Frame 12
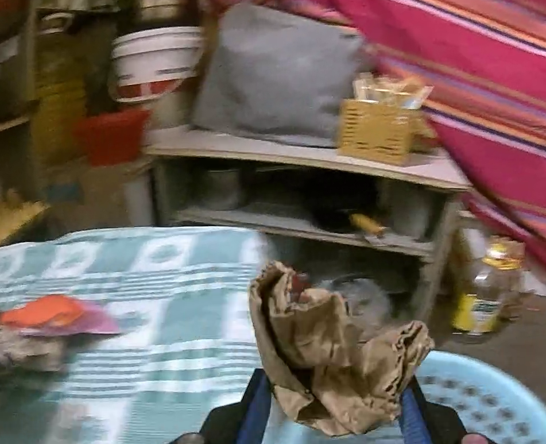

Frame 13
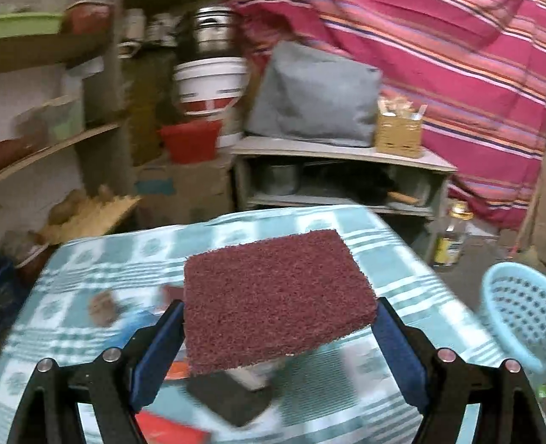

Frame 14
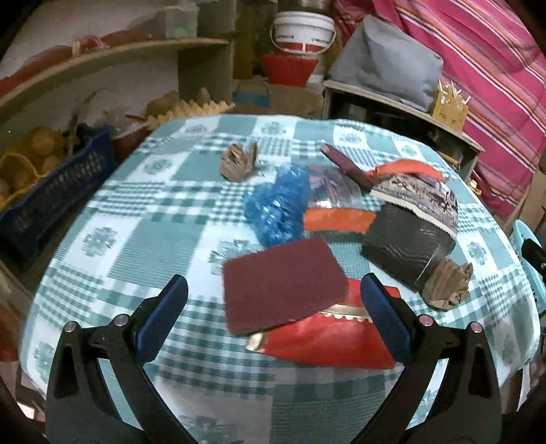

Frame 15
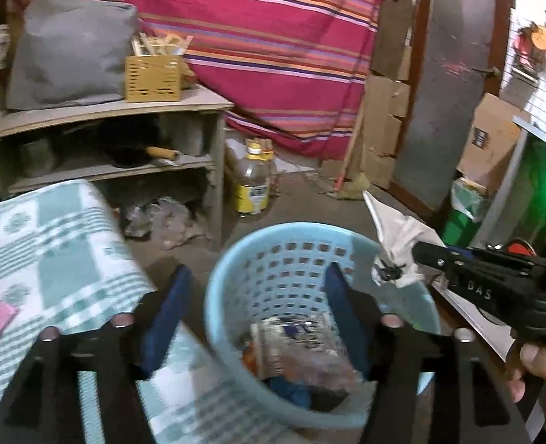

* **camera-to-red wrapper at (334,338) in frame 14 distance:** 4 inches
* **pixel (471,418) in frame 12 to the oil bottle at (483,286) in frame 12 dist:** 30 inches
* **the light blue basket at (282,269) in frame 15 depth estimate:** 14 inches
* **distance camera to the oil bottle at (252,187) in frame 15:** 42 inches
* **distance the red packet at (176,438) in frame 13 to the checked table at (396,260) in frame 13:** 15 inches
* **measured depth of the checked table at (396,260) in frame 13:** 15 inches
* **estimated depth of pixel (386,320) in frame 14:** 3 inches
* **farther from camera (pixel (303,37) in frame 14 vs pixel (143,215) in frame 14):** pixel (303,37) in frame 14
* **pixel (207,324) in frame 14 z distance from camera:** 5 inches
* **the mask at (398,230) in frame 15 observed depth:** 9 inches
